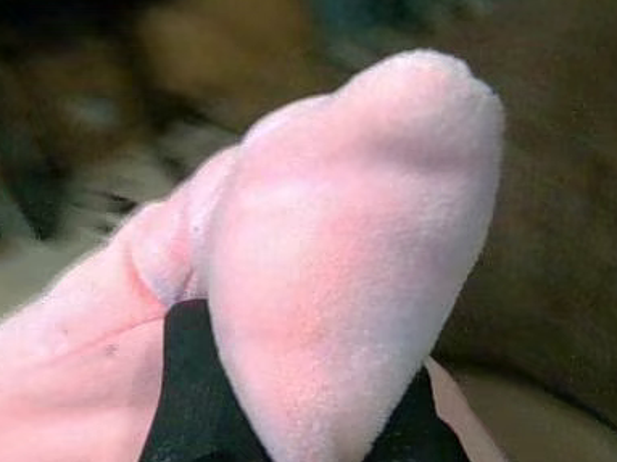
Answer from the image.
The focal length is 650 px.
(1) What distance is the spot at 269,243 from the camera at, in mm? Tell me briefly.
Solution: The distance from the camera to the spot at 269,243 is 66 millimeters.
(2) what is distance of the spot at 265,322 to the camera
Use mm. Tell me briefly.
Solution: The estimated depth of the spot at 265,322 from the camera is 63 millimeters.
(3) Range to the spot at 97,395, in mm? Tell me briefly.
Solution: The spot at 97,395 has a depth from the camera of 101 millimeters.
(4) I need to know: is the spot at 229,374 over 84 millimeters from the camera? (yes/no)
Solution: No.
